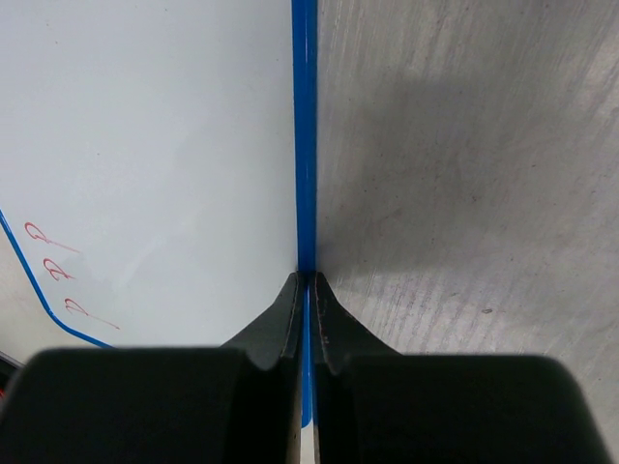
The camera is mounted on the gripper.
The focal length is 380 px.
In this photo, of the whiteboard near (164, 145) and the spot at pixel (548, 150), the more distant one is the whiteboard near (164, 145).
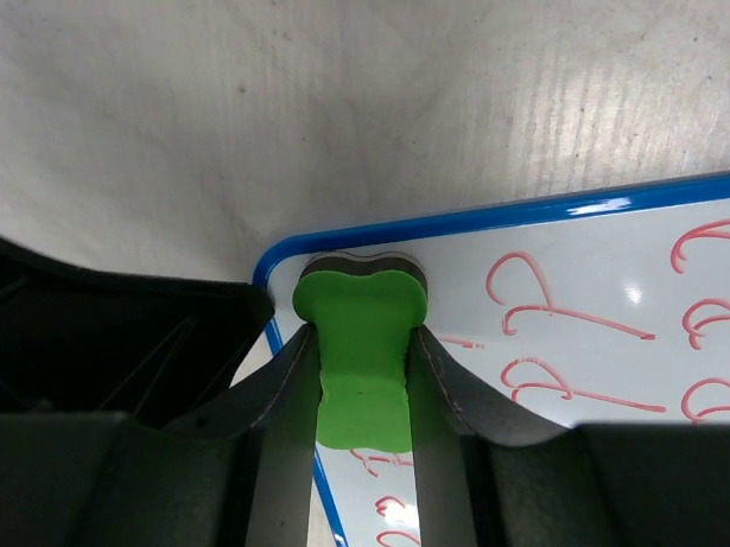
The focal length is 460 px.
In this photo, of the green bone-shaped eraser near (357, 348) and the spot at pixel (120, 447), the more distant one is the green bone-shaped eraser near (357, 348).
